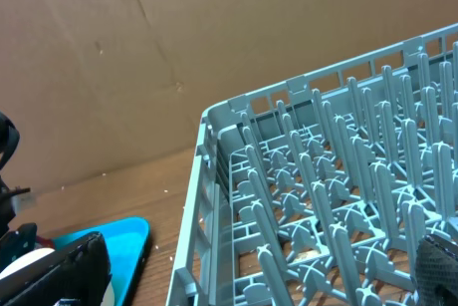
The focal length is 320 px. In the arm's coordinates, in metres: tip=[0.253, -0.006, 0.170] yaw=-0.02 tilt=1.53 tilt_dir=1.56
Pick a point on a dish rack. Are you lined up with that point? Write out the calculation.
Dish rack: at (348, 212)
Where the gripper would land if it went straight down: below the picture
Gap right in the picture ≈ 0.038 m
Gap up in the picture ≈ 0.178 m
Picture right, in the arm's axes = (cos(yaw), sin(yaw)) = (cos(-0.02), sin(-0.02)) = (1.000, -0.020)
Picture up, in the arm's axes = (-sin(yaw), cos(yaw)) = (0.020, 1.000)
Move = gap right · picture right + gap up · picture up = 0.038 · (1.000, -0.020) + 0.178 · (0.020, 1.000) = (0.042, 0.177) m
Goal = tip + move = (0.253, -0.006) + (0.042, 0.177) = (0.295, 0.171) m
Length of the move = √(0.042² + 0.177²) = 0.182 m
Lined up (within 0.02 m)? 0.182 ≥ 0.02, so no
